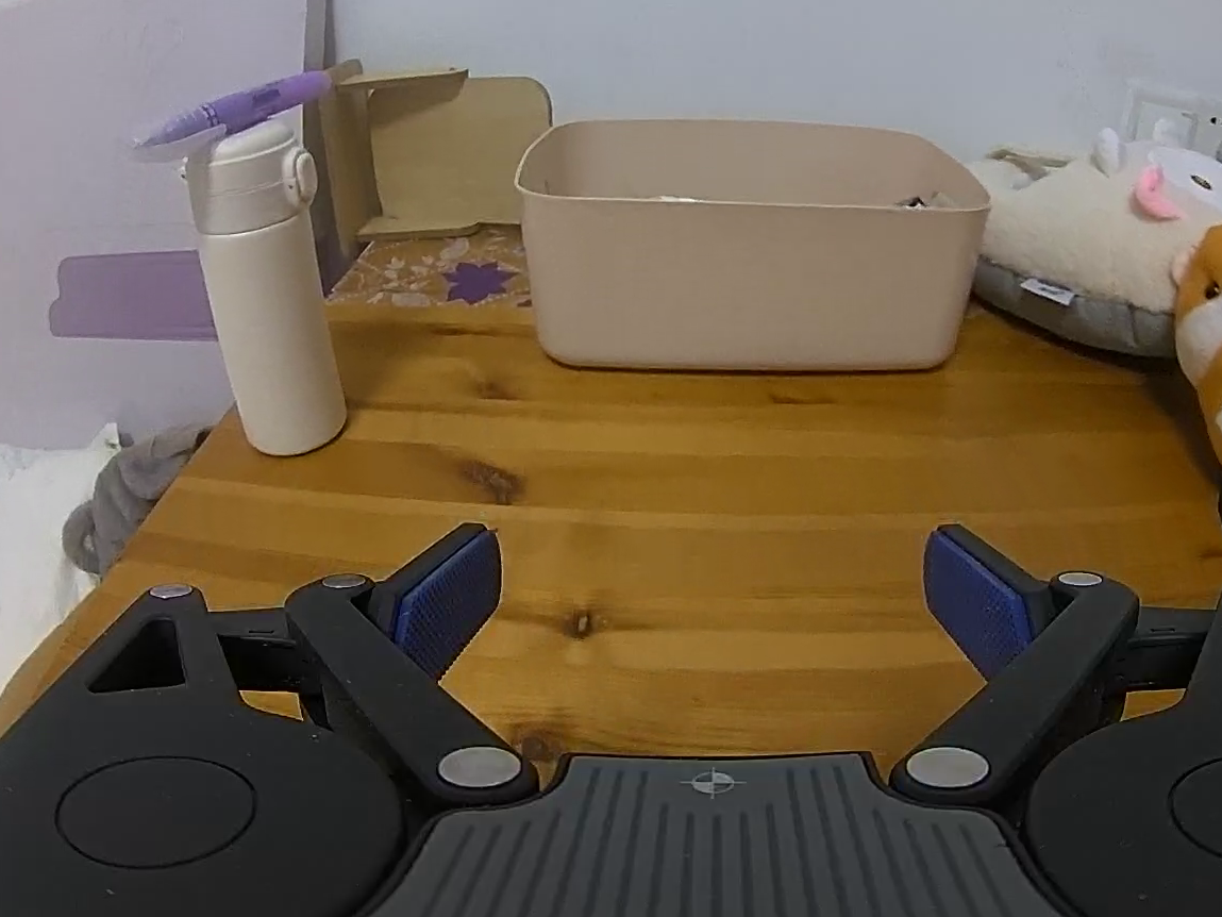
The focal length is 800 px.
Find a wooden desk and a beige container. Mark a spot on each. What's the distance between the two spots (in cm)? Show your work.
Wooden desk: at (718, 460), depth ≈ 43.0 cm
Beige container: at (752, 252), depth ≈ 44.4 cm
Gap in the image plane ≈ 11.6 cm
Depth gap = 44.4 - 43.0 = 1.4 cm
Straight-line distance = sqrt(gap in the image plane^2 + depth gap^2) = sqrt(11.6^2 + 1.4^2) = 11.7 cm
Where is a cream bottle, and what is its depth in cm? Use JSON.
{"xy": [266, 300], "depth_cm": 36.4}
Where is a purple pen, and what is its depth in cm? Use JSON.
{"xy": [239, 116], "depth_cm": 33.6}
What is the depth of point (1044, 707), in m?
0.068
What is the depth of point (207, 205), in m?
0.332
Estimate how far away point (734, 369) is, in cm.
50.5
